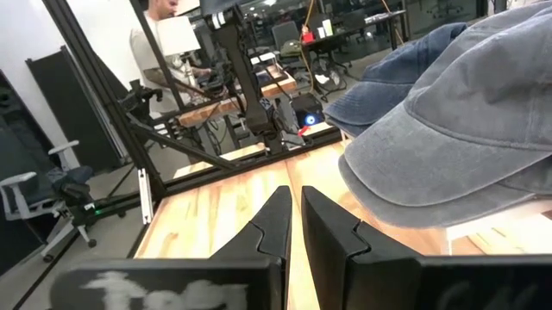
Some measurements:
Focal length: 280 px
the depth at point (535, 191)? [centimeters] Just the number.
=> 21.1
nearer the camera? point (353, 117) or point (173, 231)
=> point (353, 117)
Point (53, 219) — depth? [centimeters] Just the number.
=> 265.8
Between point (475, 31) and point (21, 31), which is further from where the shot was taken?
=> point (21, 31)
Work out how far point (70, 127) is from the camera's viewpoint. [centimeters] Just the number.
=> 352.2
